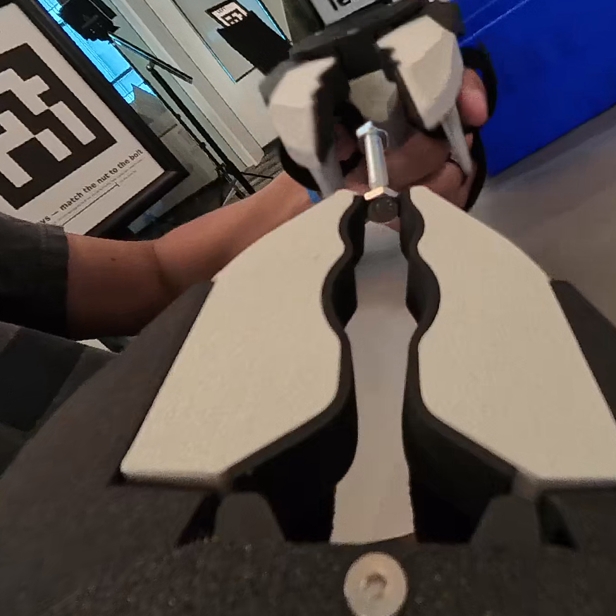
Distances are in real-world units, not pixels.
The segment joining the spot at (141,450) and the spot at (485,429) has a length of 45 millimetres.
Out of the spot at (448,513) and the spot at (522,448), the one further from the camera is the spot at (448,513).
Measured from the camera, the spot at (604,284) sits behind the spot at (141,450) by 151 millimetres.
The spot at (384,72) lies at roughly 209 millimetres from the camera.
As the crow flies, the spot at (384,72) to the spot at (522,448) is 189 millimetres.
